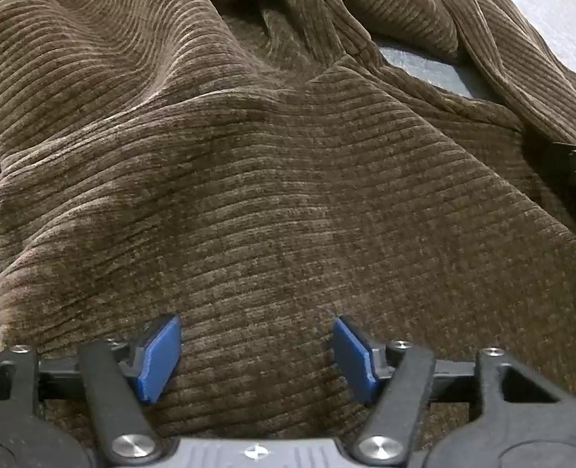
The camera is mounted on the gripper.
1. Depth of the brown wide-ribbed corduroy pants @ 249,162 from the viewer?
~174 mm
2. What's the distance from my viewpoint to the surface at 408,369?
~88 mm
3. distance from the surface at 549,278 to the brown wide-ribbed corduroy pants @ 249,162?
~171 mm
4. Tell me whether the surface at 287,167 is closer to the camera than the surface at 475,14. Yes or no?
yes
